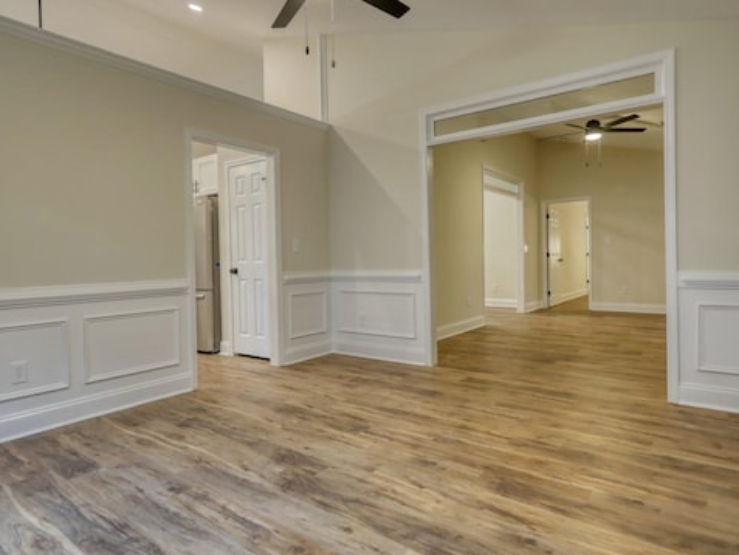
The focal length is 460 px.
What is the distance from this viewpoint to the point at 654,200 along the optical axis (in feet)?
26.9

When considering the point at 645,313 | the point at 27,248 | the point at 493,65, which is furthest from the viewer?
the point at 645,313

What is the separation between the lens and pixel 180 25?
15.8 ft

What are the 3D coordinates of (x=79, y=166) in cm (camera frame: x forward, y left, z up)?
(299, 198, 76)

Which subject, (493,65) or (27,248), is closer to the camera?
(27,248)

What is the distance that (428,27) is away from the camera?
13.9 feet

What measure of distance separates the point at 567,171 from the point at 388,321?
19.5 ft

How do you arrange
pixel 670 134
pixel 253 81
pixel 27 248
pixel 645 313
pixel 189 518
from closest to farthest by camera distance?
pixel 189 518 → pixel 27 248 → pixel 670 134 → pixel 253 81 → pixel 645 313

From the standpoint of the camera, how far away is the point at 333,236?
5.05m

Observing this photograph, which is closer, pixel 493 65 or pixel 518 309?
pixel 493 65

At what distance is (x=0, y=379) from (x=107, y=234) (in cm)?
110

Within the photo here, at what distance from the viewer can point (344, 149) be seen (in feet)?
16.1

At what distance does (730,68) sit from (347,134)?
10.4ft

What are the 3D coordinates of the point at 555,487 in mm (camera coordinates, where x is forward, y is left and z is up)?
(2191, -853, -967)

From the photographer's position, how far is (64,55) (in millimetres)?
2888

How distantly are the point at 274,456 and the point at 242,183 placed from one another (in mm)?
3218

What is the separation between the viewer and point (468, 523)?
1.89 metres

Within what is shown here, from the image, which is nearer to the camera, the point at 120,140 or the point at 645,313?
the point at 120,140

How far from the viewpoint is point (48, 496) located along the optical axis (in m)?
2.05

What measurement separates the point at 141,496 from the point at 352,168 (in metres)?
3.67

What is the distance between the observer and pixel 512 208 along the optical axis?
915 centimetres

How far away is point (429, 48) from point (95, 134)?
306cm

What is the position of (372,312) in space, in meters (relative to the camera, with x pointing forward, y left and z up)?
(4.84, -0.02, -0.36)
